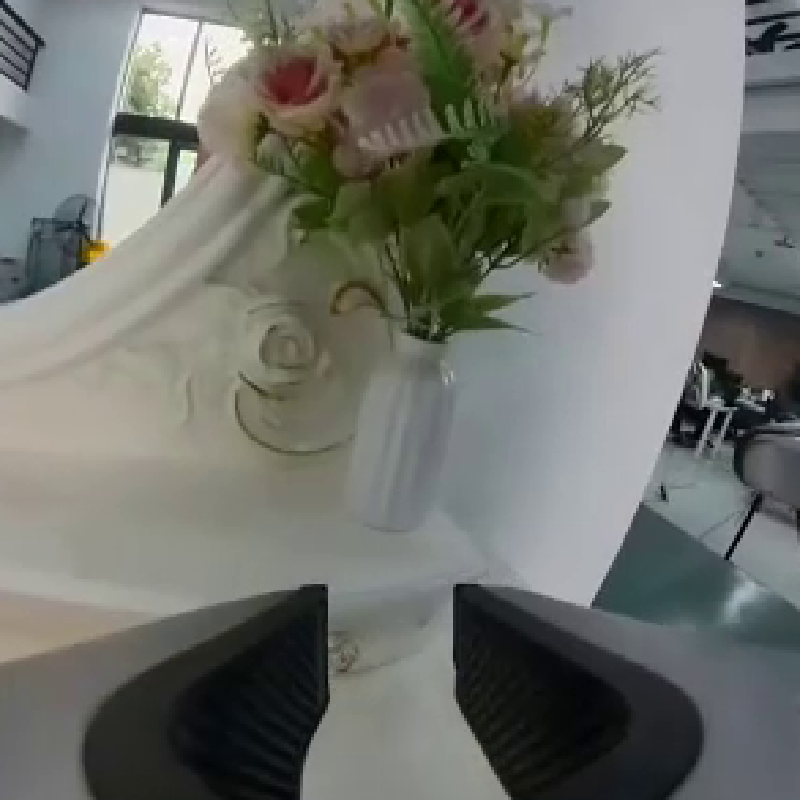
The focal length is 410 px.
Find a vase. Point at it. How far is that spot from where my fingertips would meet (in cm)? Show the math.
Where the fingertips would meet: pixel (416, 585), depth ≈ 11.0 cm
Vase: pixel (400, 427), depth ≈ 24.3 cm
Ahead = object depth - fingertip depth = 24.3 - 11.0 = 13.3 cm
Right of the fingertips ≈ -0.1 cm
Down from the fingertips ≈ -3.5 cm
Distance = √(ahead² + right² + down²) = √(13.3² + (-0.1)² + (-3.5)²) = 13.8 cm
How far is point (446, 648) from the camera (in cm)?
26.8
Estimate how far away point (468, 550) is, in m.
0.261
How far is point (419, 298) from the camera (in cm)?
22.4
